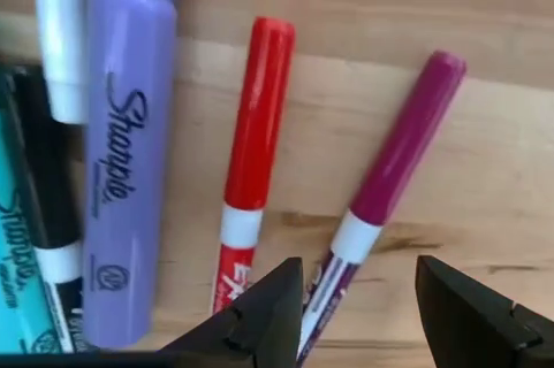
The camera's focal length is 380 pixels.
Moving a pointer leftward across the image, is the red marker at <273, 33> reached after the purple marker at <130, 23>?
No.
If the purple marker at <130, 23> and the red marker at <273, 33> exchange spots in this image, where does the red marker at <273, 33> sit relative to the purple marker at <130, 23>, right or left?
Left.
